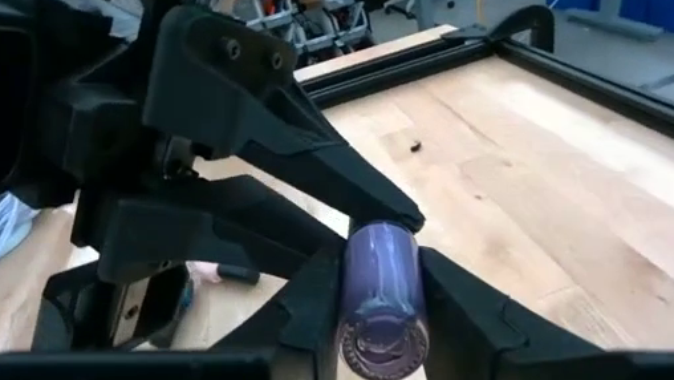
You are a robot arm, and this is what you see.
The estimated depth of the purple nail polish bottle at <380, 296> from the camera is 8.0 cm.
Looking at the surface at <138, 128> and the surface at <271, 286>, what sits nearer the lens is the surface at <138, 128>.
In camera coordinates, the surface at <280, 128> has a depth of 11.0 cm.
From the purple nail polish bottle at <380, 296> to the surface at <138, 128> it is 8.5 cm.
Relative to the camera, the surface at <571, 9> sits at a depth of 287.2 cm.
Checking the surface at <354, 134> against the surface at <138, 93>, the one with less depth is the surface at <138, 93>.
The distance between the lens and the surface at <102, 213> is 12.4 cm.
